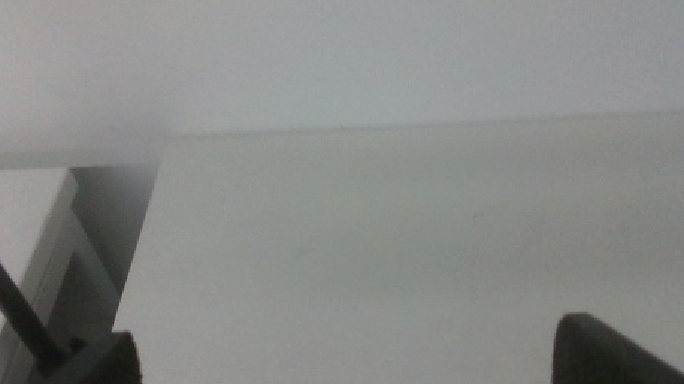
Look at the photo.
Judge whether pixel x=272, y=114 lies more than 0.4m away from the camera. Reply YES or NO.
YES.
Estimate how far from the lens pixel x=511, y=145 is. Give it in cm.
64.0cm.
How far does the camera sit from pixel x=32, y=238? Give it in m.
0.591m.
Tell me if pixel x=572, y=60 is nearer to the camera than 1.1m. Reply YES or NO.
YES.
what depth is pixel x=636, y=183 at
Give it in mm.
596mm.
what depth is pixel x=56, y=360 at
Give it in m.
0.547m.
